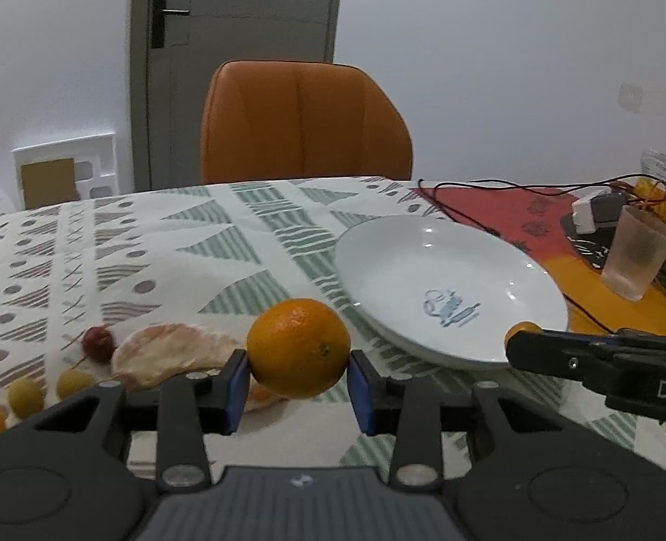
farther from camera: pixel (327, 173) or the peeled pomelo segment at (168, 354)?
pixel (327, 173)
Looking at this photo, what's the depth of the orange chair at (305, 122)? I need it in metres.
0.794 metres
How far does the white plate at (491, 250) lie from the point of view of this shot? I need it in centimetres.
37.6 centimetres
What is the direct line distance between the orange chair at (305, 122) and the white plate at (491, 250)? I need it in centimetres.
55.1 centimetres
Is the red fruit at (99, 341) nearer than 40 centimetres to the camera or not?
yes
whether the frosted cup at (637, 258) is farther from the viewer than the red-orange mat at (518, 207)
no
